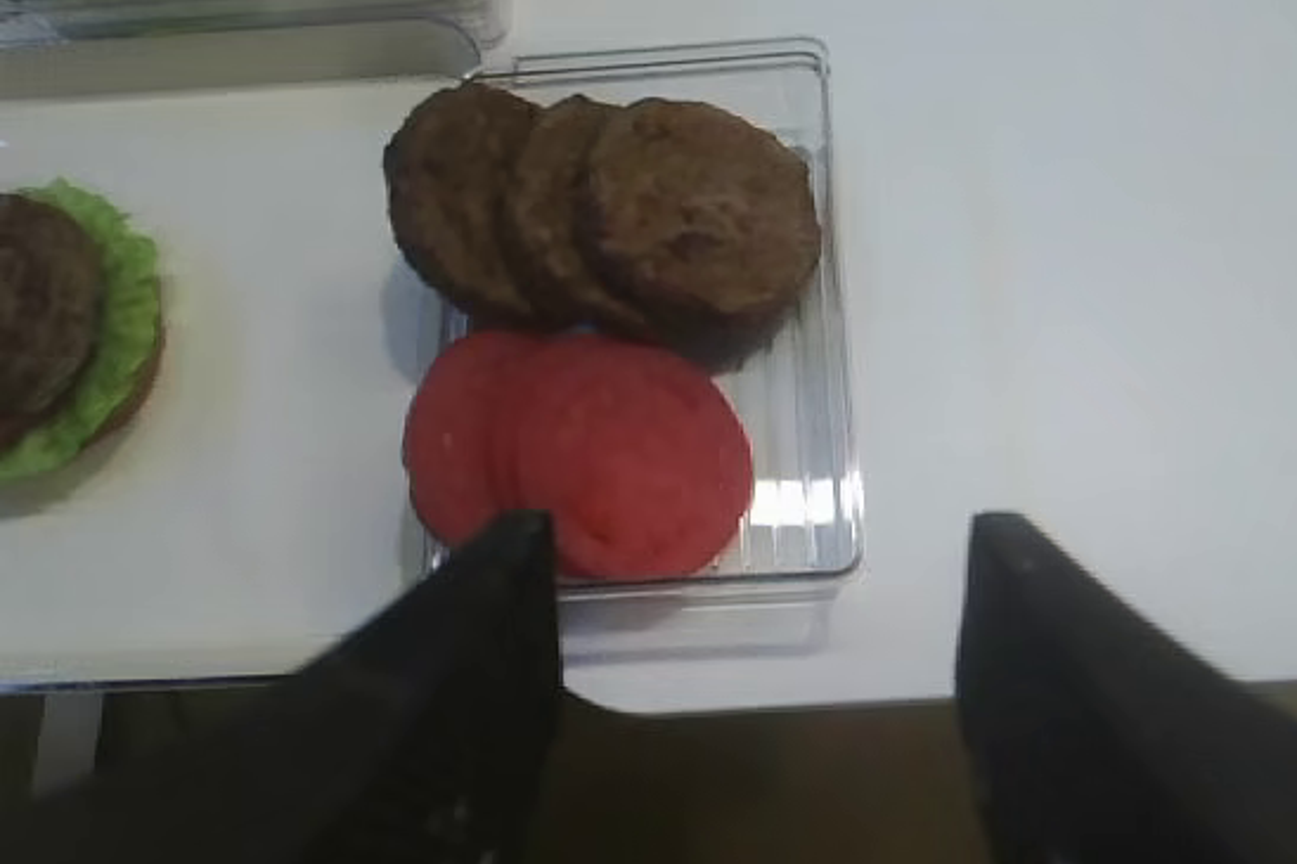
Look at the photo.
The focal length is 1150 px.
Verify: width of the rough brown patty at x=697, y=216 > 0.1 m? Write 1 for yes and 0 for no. 0
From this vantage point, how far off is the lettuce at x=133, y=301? The lettuce at x=133, y=301 sits about 40.9 cm away.
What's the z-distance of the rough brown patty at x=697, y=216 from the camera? About 39.4 cm.
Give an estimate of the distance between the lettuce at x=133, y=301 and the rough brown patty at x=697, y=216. About 20.1 cm, straight-line.
